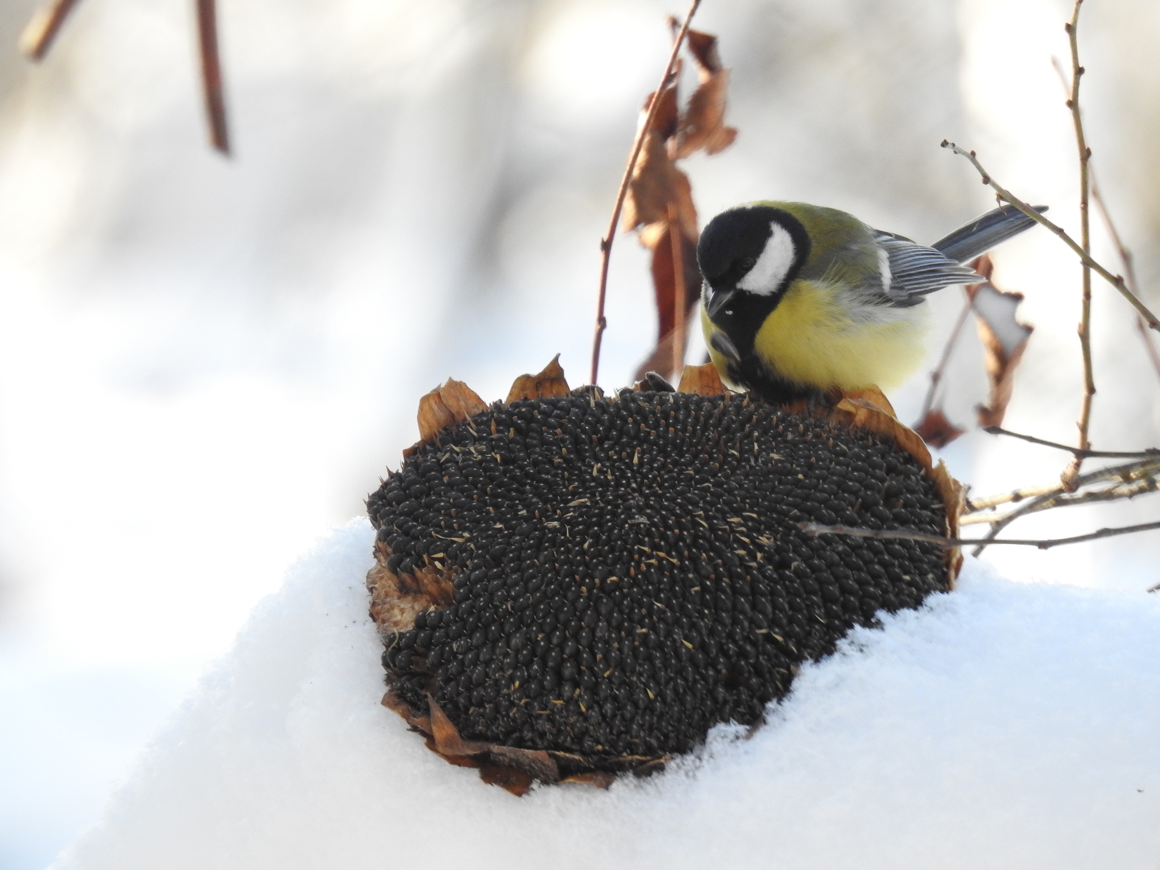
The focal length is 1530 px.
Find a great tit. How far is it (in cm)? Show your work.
Position in the image: (826, 296)
Opposite edges: (701, 317), (1045, 209)
Size in the image = √((1045 − 701)² + (317 − 209)²) = 361 px
True size ≈ 12.0 cm
Depth = focal length × true size ÷ size in the image = 1530 × 12.0 ÷ 361 = 50.9 cm
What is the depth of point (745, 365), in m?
0.502
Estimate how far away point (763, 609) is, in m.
0.354
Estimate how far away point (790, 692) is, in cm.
35.1
